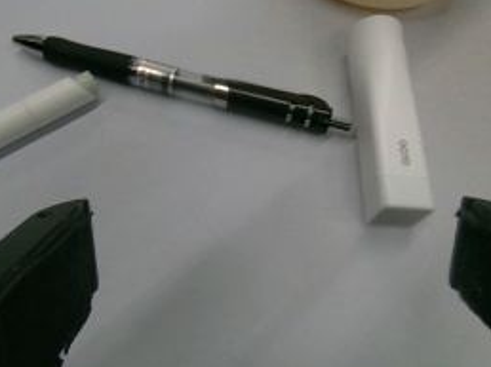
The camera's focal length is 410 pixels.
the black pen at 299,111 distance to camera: 17 cm
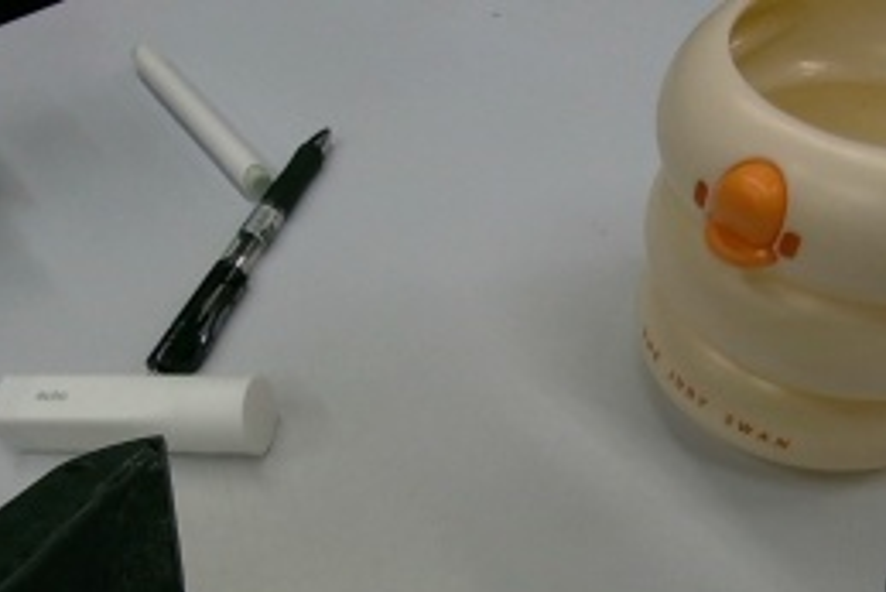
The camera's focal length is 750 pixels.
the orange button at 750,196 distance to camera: 15 cm
